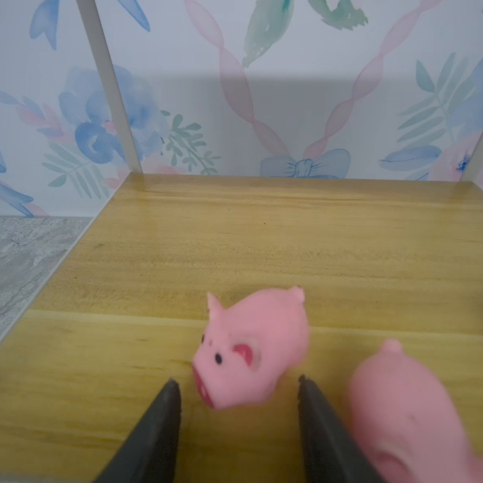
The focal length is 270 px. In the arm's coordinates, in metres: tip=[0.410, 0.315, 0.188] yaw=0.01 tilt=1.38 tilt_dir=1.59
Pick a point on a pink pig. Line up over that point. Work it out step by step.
Pink pig: at (252, 347)
Spot straight below the gripper: (235, 395)
Gap right in the picture ≈ 0.006 m
Gap up in the picture ≈ 0.008 m
Picture right, in the arm's axes = (cos(yaw), sin(yaw)) = (cos(0.01), sin(0.01)) = (1.000, 0.010)
Picture up, in the arm's axes = (-sin(yaw), cos(yaw)) = (-0.010, 1.000)
Move = gap right × picture right + gap up × picture up = 0.006 × (1.000, 0.010) + 0.008 × (-0.010, 1.000) = (0.006, 0.008) m
Target = tip + move = (0.410, 0.315) + (0.006, 0.008) = (0.416, 0.323) m
Distance to move = √(0.006² + 0.008²) = 0.010 m
Lined up before moving (within 0.02 m)? 0.010 < 0.02, so yes
